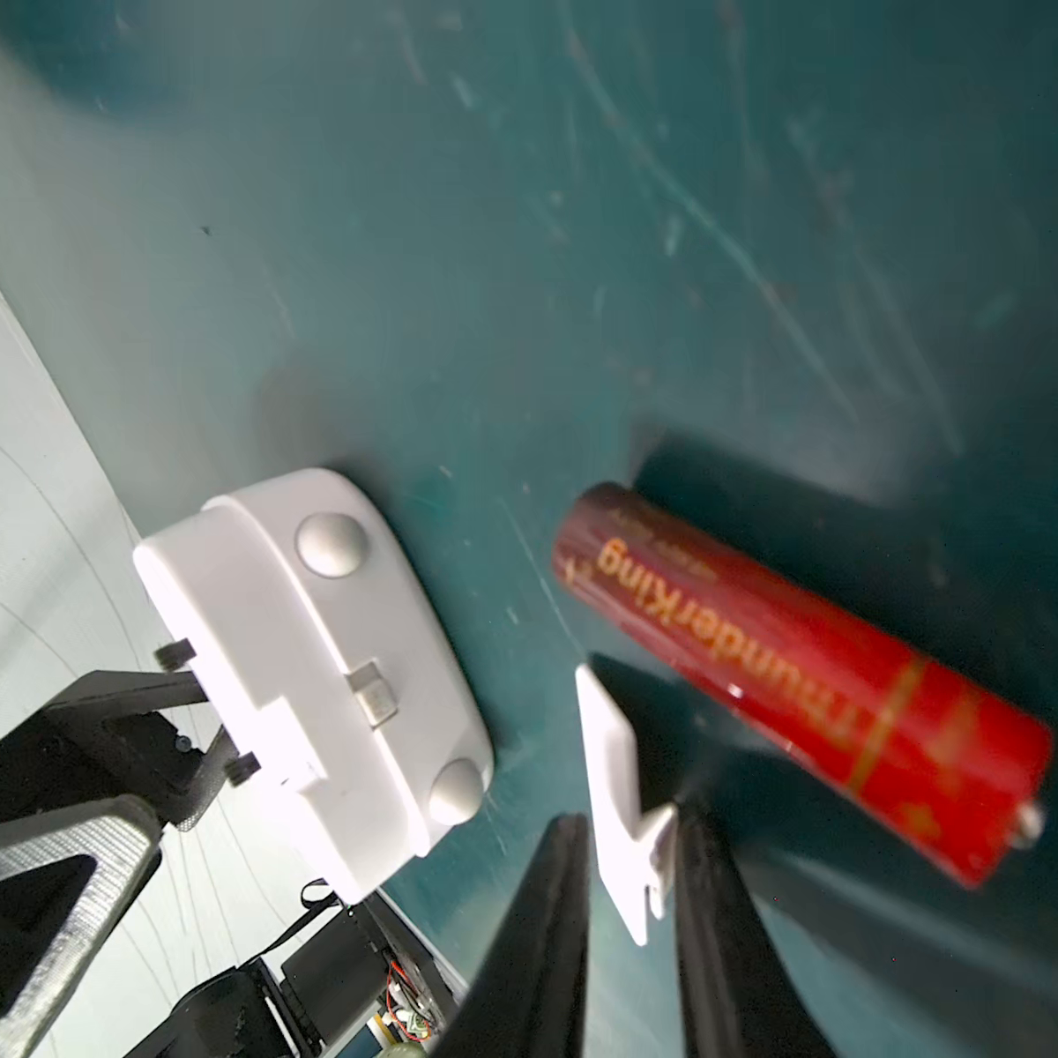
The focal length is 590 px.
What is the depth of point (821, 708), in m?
0.053
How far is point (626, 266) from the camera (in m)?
0.065
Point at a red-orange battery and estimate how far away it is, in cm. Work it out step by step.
Location: (932, 751)
Endpoints: (760, 730), (847, 612)
Size in pixels = √((847 − 760)² + (730 − 612)²) = 147 px
Real size ≈ 1.3 cm
Depth = focal length × real size / size in pixels = 590 × 1.3 / 147 = 5.2 cm
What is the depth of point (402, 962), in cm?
39.5
